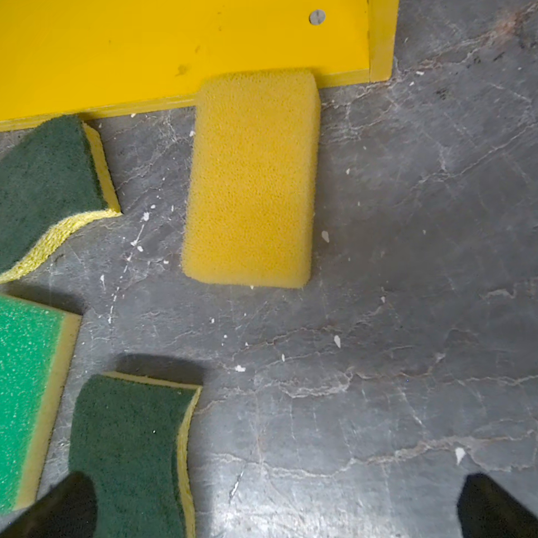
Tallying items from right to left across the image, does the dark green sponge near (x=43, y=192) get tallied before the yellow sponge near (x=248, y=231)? No
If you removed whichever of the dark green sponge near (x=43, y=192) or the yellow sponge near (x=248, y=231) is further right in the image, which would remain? The dark green sponge
